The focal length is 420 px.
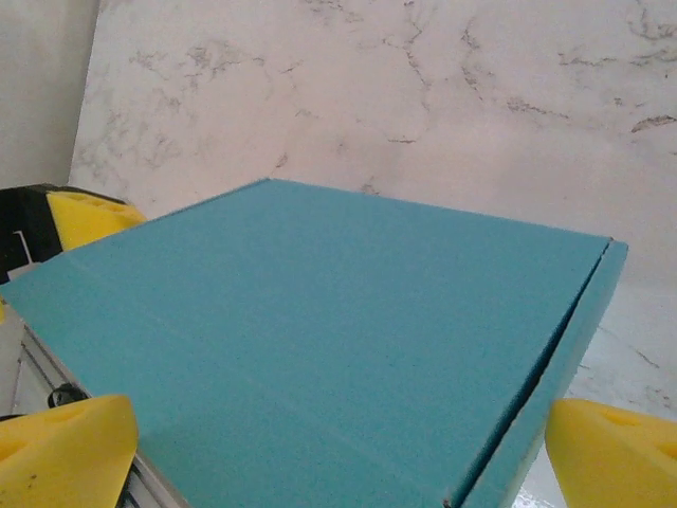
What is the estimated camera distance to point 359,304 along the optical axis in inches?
4.82

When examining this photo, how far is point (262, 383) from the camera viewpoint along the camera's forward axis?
0.329ft

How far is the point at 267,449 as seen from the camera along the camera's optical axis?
8.5 centimetres

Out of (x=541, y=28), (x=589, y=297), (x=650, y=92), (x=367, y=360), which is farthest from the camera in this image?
(x=541, y=28)

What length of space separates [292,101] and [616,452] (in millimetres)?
297

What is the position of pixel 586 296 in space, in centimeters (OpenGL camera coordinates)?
(7.6, -1.2, -12.6)

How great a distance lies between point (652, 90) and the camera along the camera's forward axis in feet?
0.565

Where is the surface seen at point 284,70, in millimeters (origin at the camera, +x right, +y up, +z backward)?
(-42, 145, -322)

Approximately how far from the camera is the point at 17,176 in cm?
61.5

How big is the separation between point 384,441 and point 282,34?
1.075ft

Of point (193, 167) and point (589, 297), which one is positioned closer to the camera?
point (589, 297)

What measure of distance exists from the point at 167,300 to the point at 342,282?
0.194ft

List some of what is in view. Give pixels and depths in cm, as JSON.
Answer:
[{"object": "box", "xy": [317, 328], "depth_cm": 11.5}]

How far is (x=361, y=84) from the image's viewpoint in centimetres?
27.2

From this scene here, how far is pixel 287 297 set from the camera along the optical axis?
0.130 metres

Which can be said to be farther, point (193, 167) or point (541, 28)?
point (193, 167)

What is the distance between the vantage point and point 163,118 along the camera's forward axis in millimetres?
441

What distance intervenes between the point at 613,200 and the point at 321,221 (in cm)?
12.6
